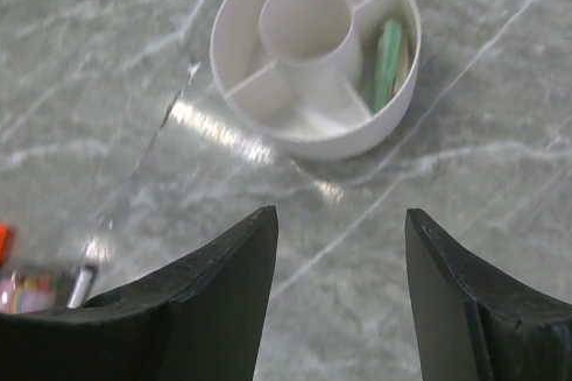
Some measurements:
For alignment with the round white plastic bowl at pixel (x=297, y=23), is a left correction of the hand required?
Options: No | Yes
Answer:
Yes
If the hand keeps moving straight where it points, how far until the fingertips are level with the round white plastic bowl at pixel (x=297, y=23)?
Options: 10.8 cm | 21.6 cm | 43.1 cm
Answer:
21.6 cm
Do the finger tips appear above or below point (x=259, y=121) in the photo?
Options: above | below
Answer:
below
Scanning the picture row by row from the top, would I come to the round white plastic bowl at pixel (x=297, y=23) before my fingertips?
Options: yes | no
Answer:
yes
